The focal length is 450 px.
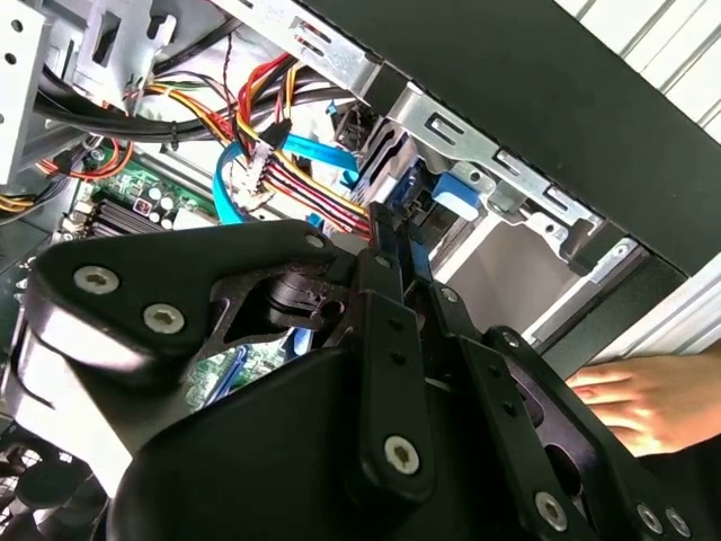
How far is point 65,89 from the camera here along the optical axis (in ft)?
0.608

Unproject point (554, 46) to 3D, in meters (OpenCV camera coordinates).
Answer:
(0.053, -0.059, 0.118)

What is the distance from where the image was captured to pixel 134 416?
2.63 inches

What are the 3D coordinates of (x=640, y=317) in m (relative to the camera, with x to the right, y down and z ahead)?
(0.104, 0.018, 0.164)

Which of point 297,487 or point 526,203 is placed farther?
point 526,203

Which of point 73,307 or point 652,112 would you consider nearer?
point 73,307

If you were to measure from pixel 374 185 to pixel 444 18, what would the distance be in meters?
0.076

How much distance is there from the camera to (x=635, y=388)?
0.377m

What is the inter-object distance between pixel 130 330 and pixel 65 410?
2.0 cm

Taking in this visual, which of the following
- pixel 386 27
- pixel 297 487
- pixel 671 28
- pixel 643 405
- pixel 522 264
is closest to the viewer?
pixel 297 487

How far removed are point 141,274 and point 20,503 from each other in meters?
0.343

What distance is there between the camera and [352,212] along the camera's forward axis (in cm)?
15.9

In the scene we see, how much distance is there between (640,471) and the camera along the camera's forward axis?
0.090 meters

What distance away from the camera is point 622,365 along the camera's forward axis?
391 mm

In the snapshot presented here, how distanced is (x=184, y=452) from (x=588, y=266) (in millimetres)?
146

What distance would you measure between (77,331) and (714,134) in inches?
15.25

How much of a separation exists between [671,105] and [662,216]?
0.036 metres

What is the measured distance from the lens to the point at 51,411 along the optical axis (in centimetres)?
7.3

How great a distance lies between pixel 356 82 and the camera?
0.128 m

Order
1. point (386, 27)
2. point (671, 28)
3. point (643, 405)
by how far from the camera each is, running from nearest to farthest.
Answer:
1. point (386, 27)
2. point (671, 28)
3. point (643, 405)

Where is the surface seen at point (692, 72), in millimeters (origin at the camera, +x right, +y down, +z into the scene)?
(215, -126, 284)

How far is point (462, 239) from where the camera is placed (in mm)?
172

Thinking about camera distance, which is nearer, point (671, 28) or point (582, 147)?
point (582, 147)
